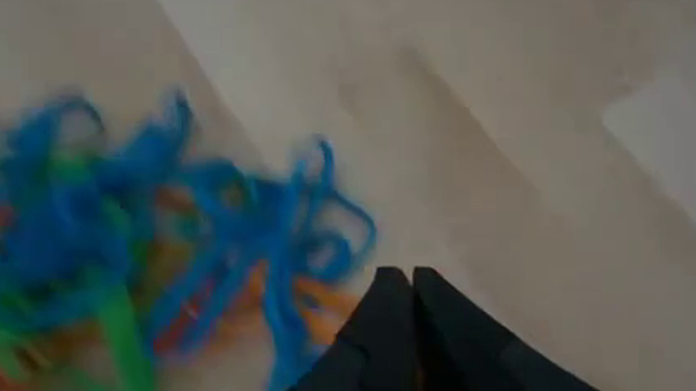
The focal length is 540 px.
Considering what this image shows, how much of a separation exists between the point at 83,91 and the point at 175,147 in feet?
0.191

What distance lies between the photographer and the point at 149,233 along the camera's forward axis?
0.643ft

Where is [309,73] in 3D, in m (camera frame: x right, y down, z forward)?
(-0.017, -0.055, 0.240)

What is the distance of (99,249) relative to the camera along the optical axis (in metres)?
0.188

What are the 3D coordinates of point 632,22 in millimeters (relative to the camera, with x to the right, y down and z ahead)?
(131, -80, 239)

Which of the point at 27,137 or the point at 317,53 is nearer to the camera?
the point at 27,137

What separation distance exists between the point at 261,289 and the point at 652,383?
146mm

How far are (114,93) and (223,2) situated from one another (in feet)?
0.217

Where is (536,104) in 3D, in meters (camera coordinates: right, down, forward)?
(0.082, -0.039, 0.227)

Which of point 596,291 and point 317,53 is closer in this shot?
point 596,291

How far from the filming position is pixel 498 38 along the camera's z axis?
0.240 meters

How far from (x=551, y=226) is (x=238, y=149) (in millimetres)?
133

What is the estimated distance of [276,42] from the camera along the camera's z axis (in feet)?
0.810

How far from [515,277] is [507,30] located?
114mm

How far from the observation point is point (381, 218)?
0.214m

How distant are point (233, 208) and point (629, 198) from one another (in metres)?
0.158

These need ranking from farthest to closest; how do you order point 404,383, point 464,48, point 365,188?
point 464,48, point 365,188, point 404,383

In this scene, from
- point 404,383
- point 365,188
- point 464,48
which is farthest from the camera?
point 464,48

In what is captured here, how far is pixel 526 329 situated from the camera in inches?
7.70

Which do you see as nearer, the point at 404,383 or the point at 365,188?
the point at 404,383

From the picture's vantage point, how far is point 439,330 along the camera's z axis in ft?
0.254

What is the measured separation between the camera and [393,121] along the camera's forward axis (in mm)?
229

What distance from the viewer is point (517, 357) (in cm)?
6.7
